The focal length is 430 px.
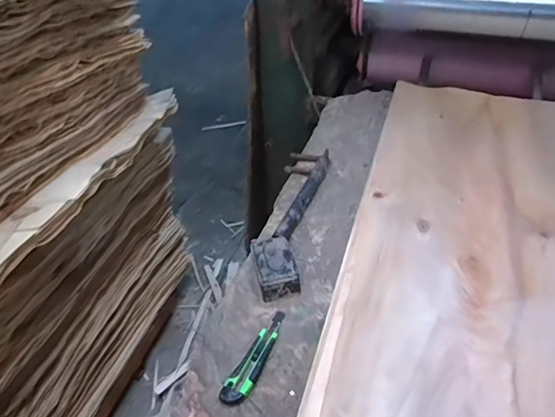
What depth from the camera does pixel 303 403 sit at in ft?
2.14

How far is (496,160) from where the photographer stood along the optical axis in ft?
3.48

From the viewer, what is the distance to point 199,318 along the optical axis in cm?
167.1

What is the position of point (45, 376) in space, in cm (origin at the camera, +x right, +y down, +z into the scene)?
(-56.7, 41.0, 105.0)

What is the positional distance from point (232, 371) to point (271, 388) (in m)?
0.07

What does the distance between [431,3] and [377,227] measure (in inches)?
30.49

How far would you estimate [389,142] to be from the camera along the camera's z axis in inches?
42.52

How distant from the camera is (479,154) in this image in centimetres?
108.0

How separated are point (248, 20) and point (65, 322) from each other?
3.147ft

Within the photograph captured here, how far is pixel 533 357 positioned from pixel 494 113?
2.415 ft

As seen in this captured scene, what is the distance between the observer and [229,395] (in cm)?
66.7

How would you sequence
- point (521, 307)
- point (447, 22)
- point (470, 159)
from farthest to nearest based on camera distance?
point (447, 22), point (470, 159), point (521, 307)

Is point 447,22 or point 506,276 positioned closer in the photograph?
point 506,276

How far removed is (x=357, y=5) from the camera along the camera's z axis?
4.343 feet

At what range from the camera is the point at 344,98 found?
1304 millimetres

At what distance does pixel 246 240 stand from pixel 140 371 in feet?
2.23

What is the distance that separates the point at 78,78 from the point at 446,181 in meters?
0.89

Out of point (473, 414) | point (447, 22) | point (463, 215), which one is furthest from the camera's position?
point (447, 22)

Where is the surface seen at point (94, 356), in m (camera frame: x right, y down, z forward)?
(-0.538, 0.435, 1.264)

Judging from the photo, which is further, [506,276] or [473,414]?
[506,276]

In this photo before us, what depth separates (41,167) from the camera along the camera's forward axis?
0.95 m

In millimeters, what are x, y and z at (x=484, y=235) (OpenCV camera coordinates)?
(415, 54, 871)

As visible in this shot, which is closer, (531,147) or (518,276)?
(518,276)
